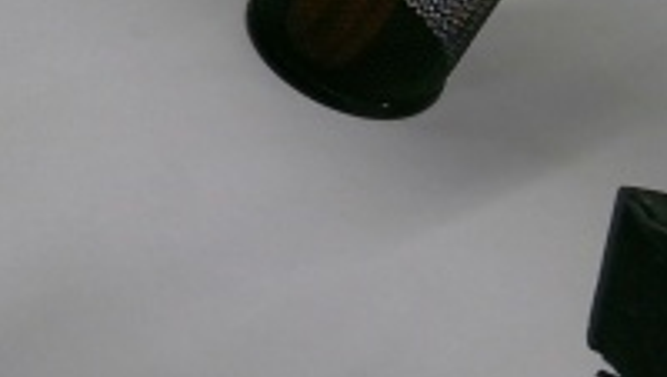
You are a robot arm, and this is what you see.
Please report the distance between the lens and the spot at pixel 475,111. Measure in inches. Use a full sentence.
The spot at pixel 475,111 has a depth from the camera of 11.7in.
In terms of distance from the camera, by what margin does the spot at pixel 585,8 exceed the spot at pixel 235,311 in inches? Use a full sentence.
Measured from the camera, the spot at pixel 585,8 sits behind the spot at pixel 235,311 by 7.8in.
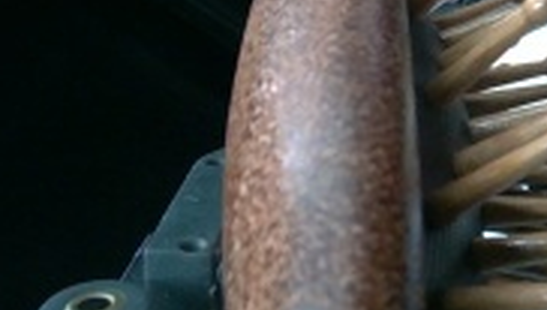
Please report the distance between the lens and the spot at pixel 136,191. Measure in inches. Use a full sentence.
The spot at pixel 136,191 has a depth from the camera of 60.8in.
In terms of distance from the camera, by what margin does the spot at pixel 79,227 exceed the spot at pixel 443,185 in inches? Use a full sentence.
Measured from the camera, the spot at pixel 79,227 sits behind the spot at pixel 443,185 by 54.0in.
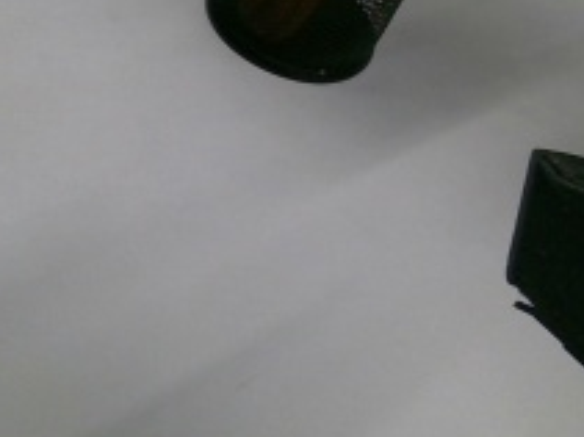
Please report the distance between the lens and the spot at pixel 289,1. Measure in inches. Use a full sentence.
The spot at pixel 289,1 has a depth from the camera of 9.3in.
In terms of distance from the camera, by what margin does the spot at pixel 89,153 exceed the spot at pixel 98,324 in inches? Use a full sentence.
Measured from the camera, the spot at pixel 89,153 sits behind the spot at pixel 98,324 by 1.2in.
